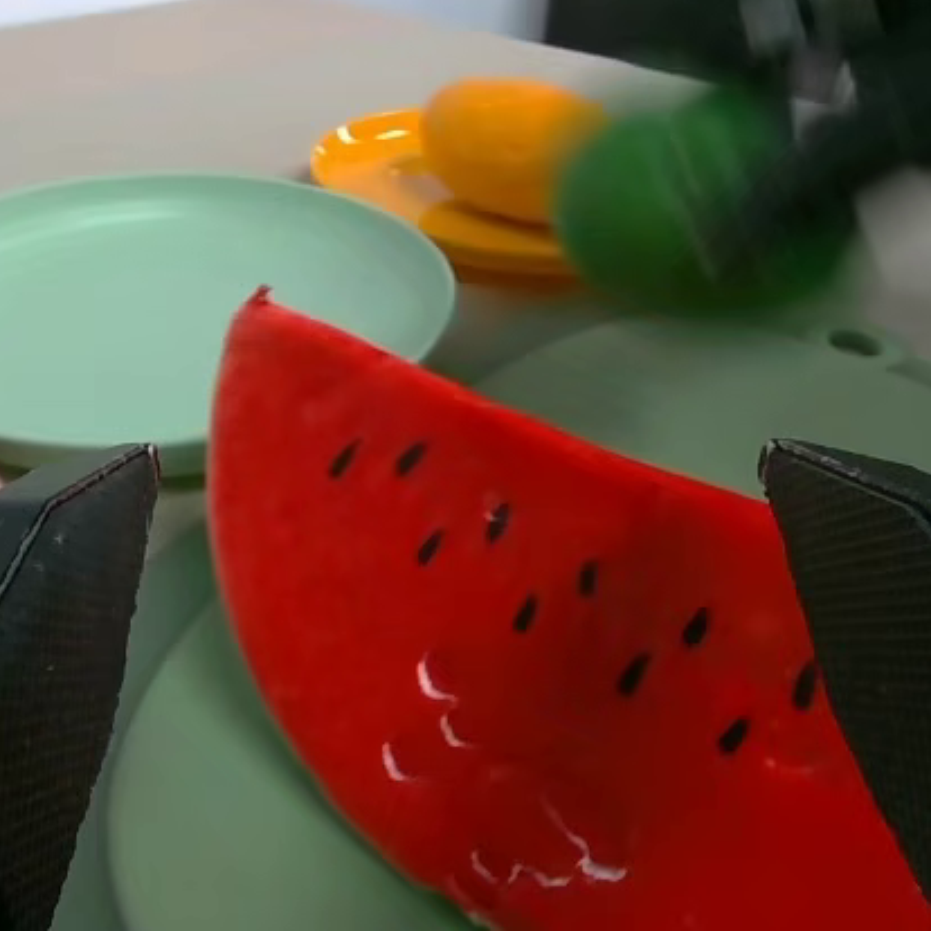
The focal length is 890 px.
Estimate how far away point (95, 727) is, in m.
0.081
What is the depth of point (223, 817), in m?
0.159
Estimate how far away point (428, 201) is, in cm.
40.6
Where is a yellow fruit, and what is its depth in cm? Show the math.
Location: (500, 138)
Opposite edges: (470, 204), (531, 81)
Apparent span = sqrt((531 - 470)**2 + (204 - 81)**2) = 137 px
Real span ~ 5.6 cm
Distance = focal length * real span / apparent span = 890 * 5.6 / 137 = 36.4 cm
